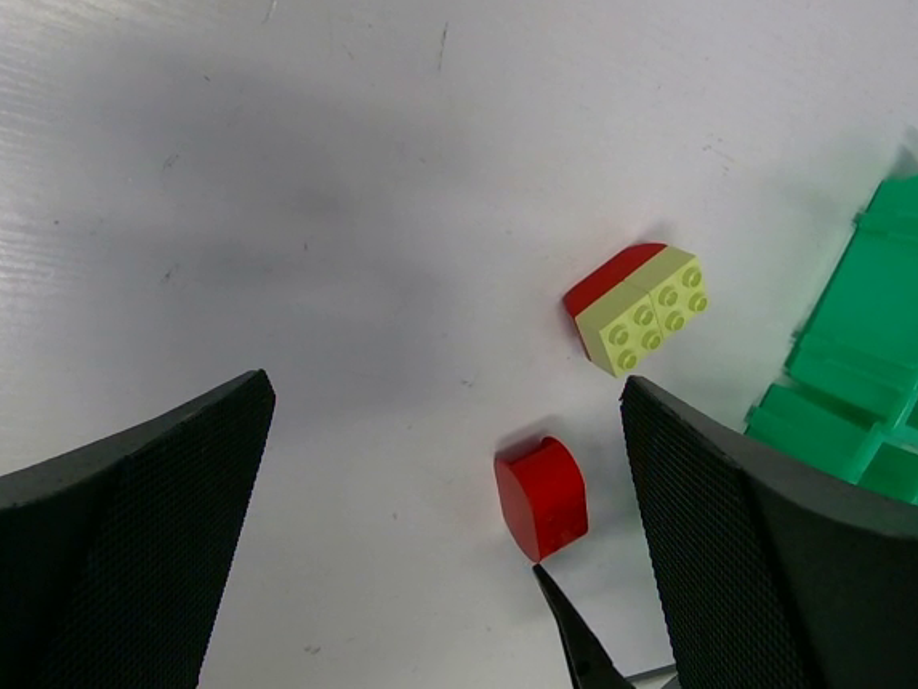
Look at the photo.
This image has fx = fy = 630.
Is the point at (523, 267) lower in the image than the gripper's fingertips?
No.
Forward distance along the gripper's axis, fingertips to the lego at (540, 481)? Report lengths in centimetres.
5.0 cm or so.
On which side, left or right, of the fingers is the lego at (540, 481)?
That's right.
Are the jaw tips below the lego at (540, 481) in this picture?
No.
